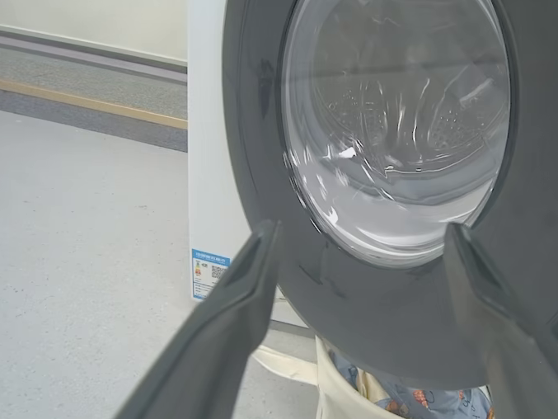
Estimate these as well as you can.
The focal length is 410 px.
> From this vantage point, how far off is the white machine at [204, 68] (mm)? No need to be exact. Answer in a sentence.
It's roughly 530 mm from the lens.
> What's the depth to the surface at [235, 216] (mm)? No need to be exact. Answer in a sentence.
The camera is 653 mm from the surface at [235, 216].
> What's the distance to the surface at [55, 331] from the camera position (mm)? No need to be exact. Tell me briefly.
Roughly 777 mm from the viewpoint.
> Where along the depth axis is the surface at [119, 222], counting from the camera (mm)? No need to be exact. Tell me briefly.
Maybe 1065 mm.
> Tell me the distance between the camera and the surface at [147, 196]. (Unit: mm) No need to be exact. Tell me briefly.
Maybe 1171 mm.
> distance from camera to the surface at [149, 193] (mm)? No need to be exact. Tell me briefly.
About 1188 mm.
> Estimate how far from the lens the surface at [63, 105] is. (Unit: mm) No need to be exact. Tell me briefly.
Somewhere near 1660 mm.
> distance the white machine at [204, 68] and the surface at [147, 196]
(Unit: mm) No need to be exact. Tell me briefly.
Estimated: 702 mm.
